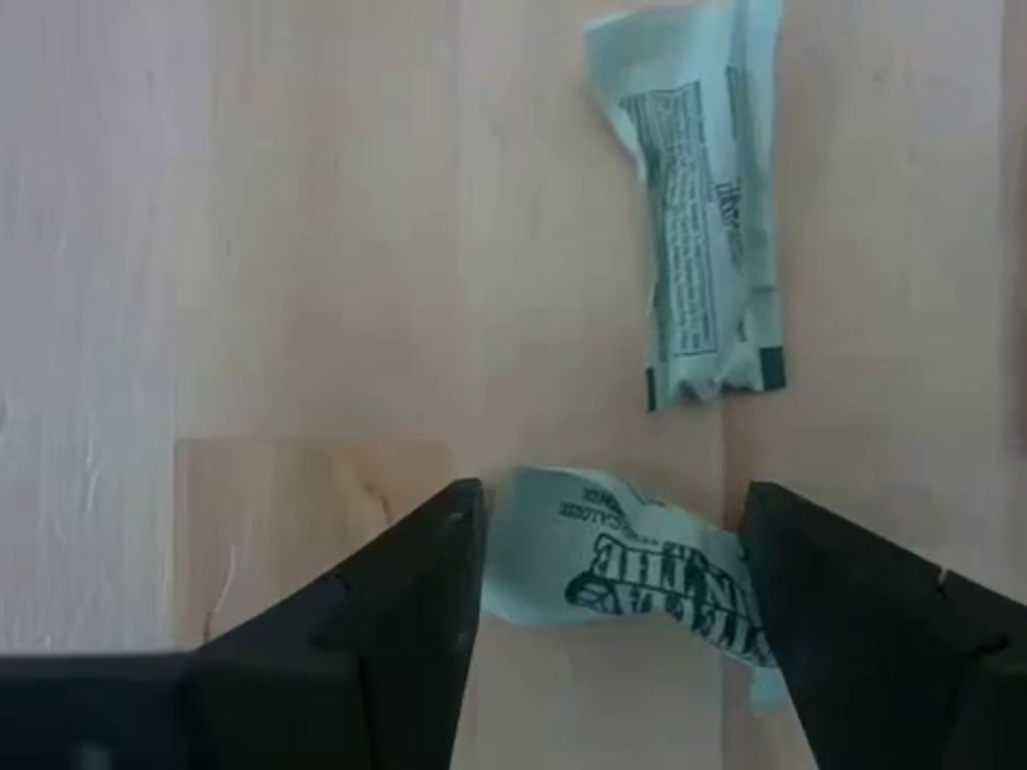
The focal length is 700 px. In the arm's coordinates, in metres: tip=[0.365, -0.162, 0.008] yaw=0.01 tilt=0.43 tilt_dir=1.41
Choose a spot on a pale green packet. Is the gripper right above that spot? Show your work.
Pale green packet: pixel (683, 60)
Going straight down, the gripper lands at: (618, 512)
Offset right in the picture ≈ 0.009 m
Offset up in the picture ≈ 0.069 m
Picture right, in the arm's axes = (cos(yaw), sin(yaw)) = (cos(0.01), sin(0.01)) = (1.000, 0.010)
Picture up, in the arm's axes = (-sin(yaw), cos(yaw)) = (-0.010, 1.000)
Move = offset right × picture right + offset up × picture up = 0.009 × (1.000, 0.010) + 0.069 × (-0.010, 1.000) = (0.008, 0.069) m
Target = tip + move = (0.365, -0.162) + (0.008, 0.069) = (0.373, -0.093) m
Length of the move = √(0.008² + 0.069²) = 0.069 m
Lined up (within 0.02 m)? 0.069 ≥ 0.02, so no
